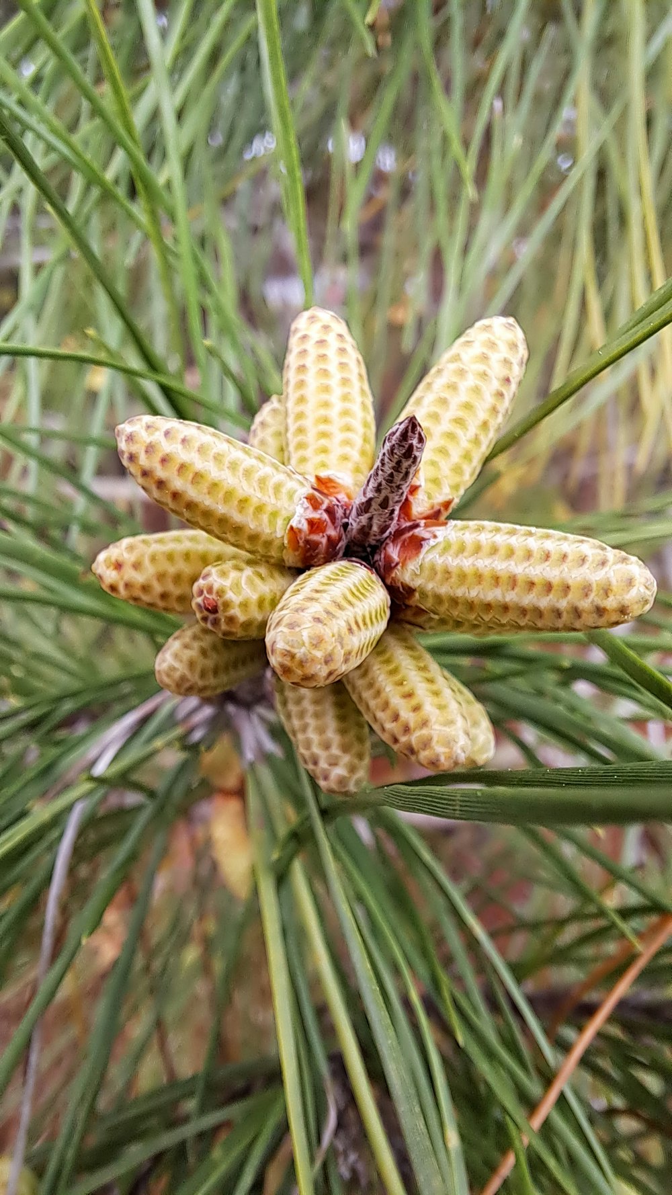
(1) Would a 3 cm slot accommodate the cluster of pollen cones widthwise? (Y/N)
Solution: N.
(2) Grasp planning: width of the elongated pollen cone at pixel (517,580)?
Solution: ~1.0 cm.
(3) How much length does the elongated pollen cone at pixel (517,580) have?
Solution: ~2.5 cm.
